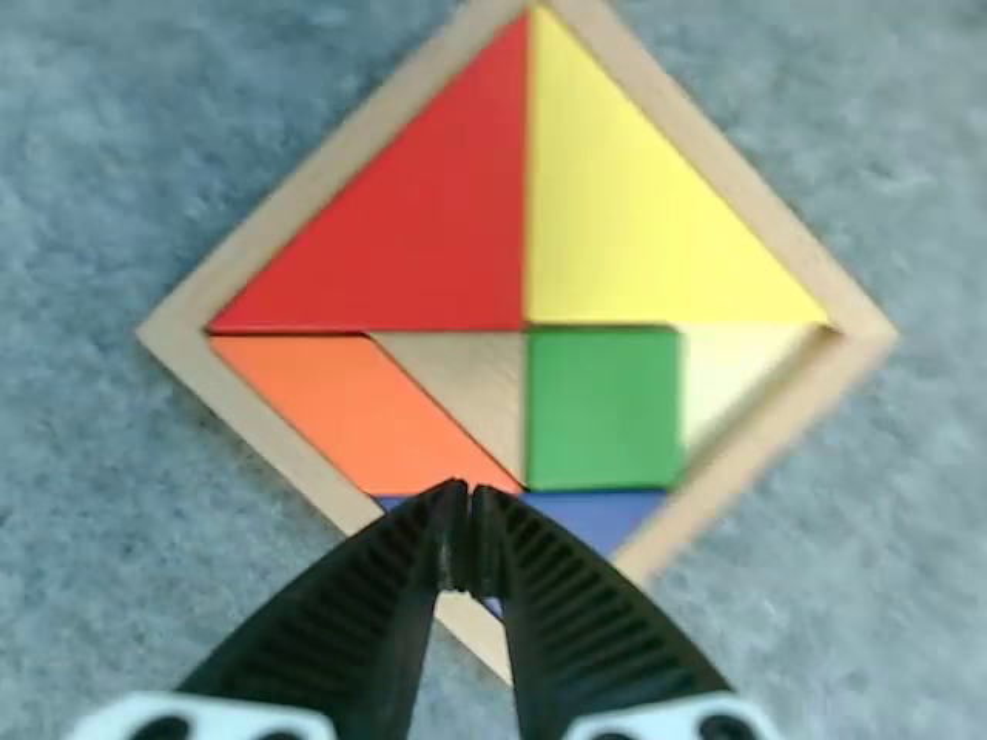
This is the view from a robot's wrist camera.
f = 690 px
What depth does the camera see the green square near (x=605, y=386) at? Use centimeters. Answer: 15.5 cm
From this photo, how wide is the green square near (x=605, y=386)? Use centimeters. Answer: 3.4 cm
